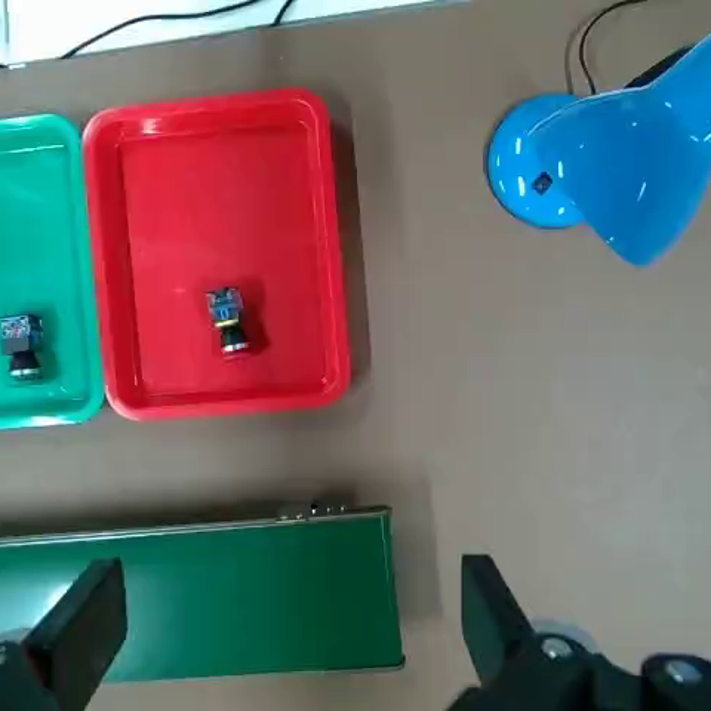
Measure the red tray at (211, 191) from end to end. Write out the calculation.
Physical size: about 32.7 cm
Endpoints: (204, 99), (230, 412)
Size in pixels = sqrt((230 - 204)^2 + (412 - 99)^2) = 314 px
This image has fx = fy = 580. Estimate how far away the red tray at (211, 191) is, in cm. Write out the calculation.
Distance from the camera = focal length * physical size / size in pixels = 580 * 32.7 / 314 = 60.4 cm
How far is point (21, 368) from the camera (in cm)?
62.0
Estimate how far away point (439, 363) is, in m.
0.620
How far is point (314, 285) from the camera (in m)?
0.622
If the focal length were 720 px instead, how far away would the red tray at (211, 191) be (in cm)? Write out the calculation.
Distance from the camera = focal length * physical size / size in pixels = 720 * 32.7 / 314 = 75.0 cm
